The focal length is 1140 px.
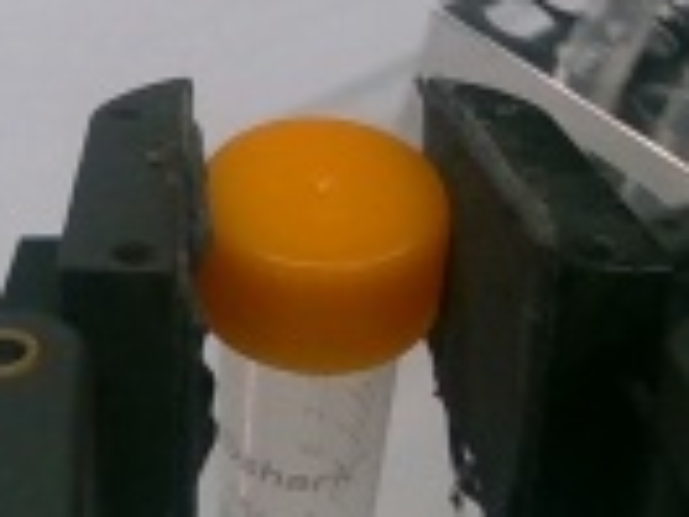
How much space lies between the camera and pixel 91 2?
15.67 inches

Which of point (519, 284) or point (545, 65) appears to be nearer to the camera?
point (519, 284)

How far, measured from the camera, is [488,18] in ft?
1.01

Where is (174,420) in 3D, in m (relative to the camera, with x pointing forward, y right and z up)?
(0.080, -0.012, -0.011)

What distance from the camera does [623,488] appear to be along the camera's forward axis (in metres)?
0.09

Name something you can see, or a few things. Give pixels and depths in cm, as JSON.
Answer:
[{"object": "orange cap", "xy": [326, 242], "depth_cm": 9.2}]

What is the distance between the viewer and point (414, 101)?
39.8cm

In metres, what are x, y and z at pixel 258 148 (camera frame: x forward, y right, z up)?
(0.100, -0.008, 0.010)

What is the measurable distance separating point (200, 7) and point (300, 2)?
0.04 metres

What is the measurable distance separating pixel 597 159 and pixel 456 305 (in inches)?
7.95

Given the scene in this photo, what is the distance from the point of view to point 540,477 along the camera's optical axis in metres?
0.09

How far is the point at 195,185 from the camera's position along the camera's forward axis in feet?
0.30

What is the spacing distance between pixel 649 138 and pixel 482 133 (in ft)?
0.65

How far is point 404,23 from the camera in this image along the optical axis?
433 millimetres

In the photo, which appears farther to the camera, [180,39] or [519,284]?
[180,39]

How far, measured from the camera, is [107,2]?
40.0cm

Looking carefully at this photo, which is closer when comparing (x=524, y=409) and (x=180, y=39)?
(x=524, y=409)

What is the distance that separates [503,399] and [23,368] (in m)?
0.04
